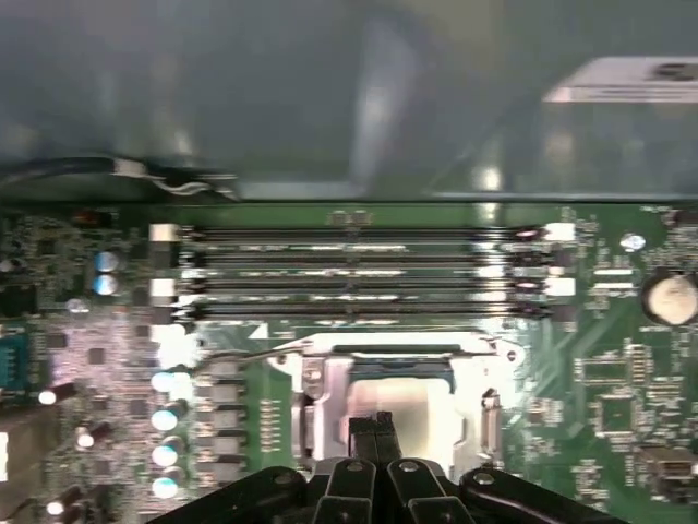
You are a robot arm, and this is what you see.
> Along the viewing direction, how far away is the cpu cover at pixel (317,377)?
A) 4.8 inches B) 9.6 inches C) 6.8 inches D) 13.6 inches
C
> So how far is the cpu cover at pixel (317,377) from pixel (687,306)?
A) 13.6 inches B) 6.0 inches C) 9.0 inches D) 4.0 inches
B
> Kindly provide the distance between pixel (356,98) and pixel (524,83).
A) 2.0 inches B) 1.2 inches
B
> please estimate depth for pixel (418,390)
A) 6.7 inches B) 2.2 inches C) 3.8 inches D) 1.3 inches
A
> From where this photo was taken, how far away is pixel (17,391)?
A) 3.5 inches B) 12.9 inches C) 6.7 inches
C
